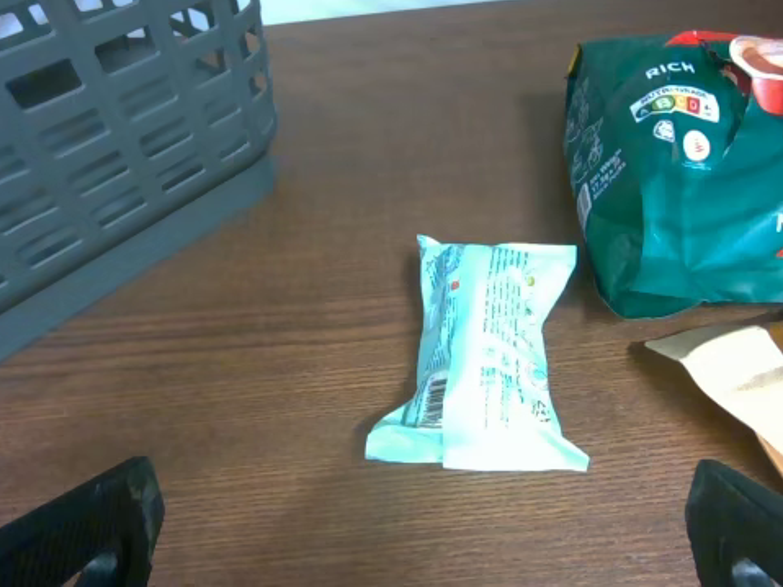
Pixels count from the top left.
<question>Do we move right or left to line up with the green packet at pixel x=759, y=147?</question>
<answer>I'm going with right.</answer>
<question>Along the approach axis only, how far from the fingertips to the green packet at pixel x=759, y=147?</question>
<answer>About 18.5 cm along the axis.</answer>
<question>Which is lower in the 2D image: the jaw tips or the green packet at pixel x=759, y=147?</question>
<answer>In the 2D image, the jaw tips appear lower than the green packet at pixel x=759, y=147.</answer>
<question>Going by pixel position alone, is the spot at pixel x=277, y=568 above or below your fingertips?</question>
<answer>The spot at pixel x=277, y=568 appears below the fingertips in the photo.</answer>
